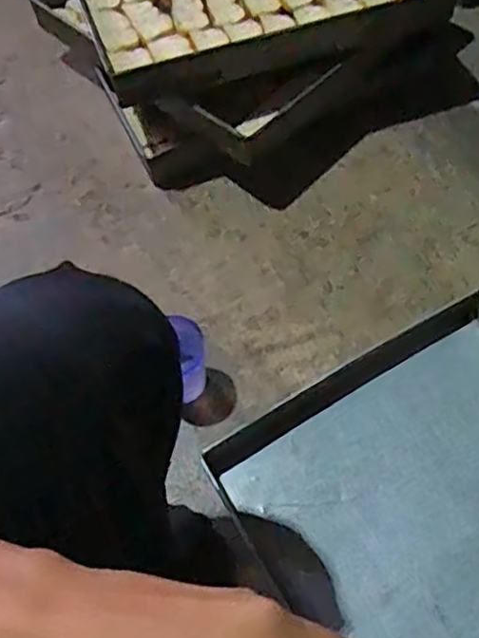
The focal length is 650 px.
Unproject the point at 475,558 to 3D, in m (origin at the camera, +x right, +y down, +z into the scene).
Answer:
(0.258, 0.261, 0.698)

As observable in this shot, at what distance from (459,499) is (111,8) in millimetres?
845

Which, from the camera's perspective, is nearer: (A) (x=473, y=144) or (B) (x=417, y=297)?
(B) (x=417, y=297)

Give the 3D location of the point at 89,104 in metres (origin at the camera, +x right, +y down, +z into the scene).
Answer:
(-0.249, -0.358, 1.095)

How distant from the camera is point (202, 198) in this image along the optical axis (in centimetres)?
97.5

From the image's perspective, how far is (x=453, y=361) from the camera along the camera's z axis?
0.81 m

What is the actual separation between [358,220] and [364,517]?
1.390ft

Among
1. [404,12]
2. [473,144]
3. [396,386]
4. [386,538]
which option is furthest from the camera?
[473,144]

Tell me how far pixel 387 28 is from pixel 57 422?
75.3cm

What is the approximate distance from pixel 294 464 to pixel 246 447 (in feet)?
0.20

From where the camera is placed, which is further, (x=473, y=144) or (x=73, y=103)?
(x=73, y=103)

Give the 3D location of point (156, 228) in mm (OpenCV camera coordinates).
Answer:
(-119, -131, 945)

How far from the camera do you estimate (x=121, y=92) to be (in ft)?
2.81

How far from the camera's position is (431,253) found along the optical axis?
89.7cm

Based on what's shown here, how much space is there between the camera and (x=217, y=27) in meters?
0.94

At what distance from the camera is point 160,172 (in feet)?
3.24

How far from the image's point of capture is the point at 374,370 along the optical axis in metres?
0.81

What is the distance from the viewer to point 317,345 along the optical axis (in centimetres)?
84.0

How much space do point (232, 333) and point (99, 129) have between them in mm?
447

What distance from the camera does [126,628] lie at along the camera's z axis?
0.780 ft

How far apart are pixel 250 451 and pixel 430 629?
0.875 ft

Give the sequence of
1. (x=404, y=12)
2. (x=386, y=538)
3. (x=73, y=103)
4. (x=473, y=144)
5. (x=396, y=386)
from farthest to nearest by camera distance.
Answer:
(x=73, y=103), (x=473, y=144), (x=404, y=12), (x=396, y=386), (x=386, y=538)
